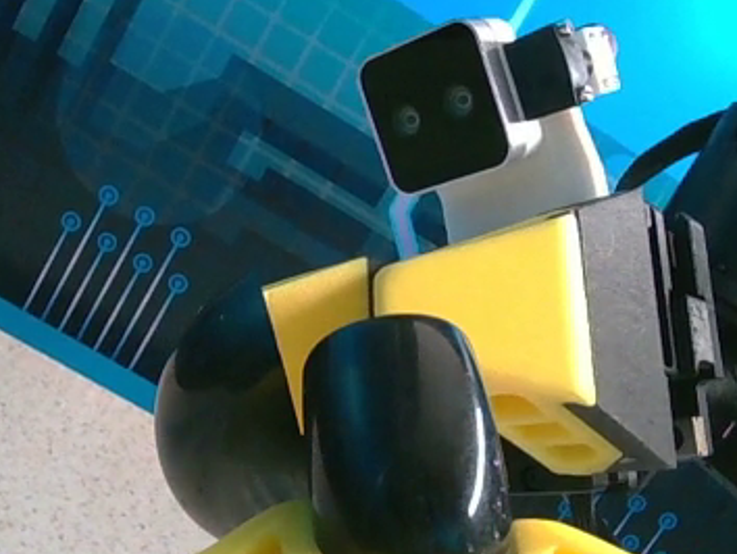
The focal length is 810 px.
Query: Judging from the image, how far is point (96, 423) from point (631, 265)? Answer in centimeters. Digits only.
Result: 57.0
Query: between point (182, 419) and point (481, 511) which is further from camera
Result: point (182, 419)
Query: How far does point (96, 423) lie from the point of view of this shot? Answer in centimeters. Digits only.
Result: 64.9
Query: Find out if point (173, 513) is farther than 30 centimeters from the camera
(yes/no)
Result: Yes
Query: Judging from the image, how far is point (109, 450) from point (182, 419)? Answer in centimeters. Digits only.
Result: 48.7
